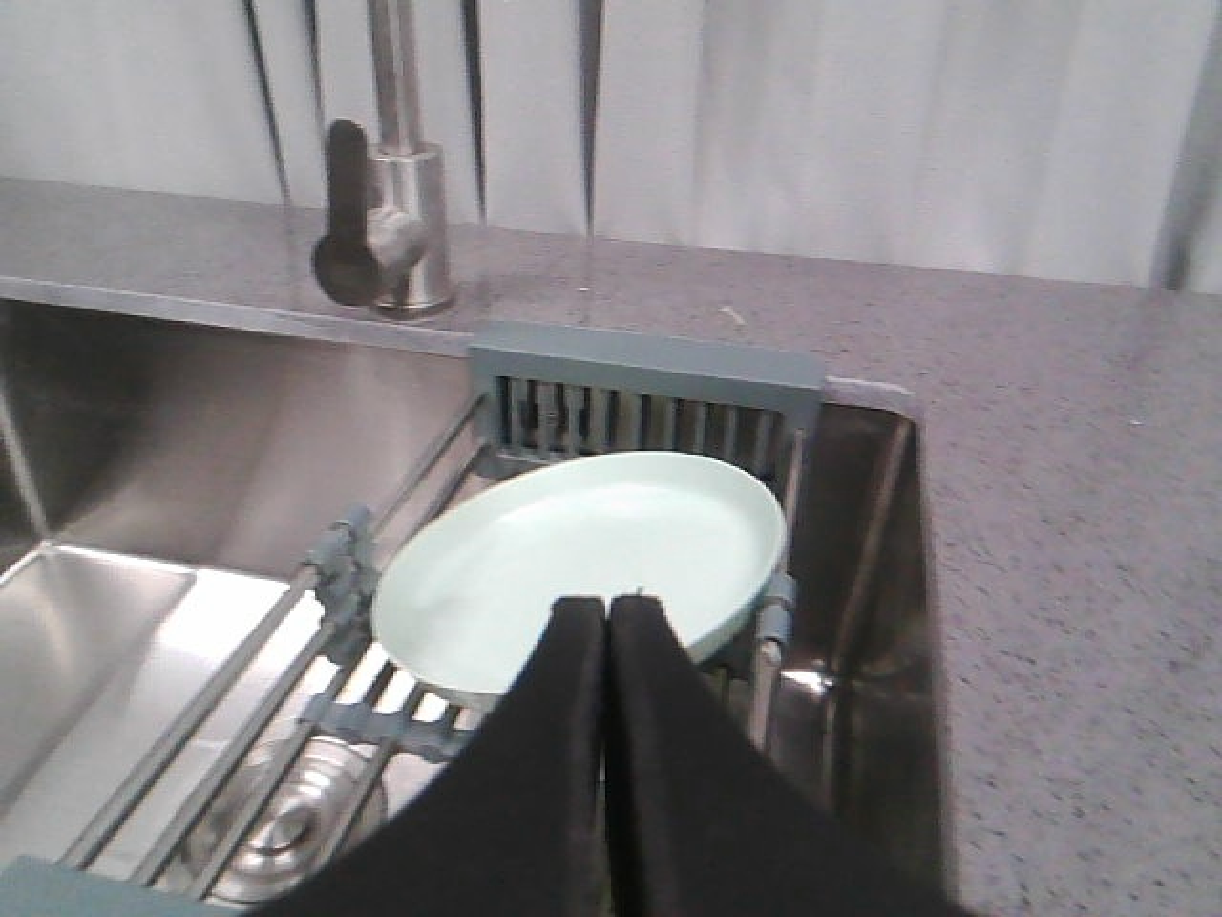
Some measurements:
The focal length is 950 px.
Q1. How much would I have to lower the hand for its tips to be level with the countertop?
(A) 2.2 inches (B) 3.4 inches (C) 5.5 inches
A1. (C)

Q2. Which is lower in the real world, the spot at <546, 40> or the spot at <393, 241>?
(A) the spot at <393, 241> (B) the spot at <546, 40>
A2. (A)

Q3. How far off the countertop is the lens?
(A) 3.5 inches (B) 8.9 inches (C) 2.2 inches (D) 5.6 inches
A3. (B)

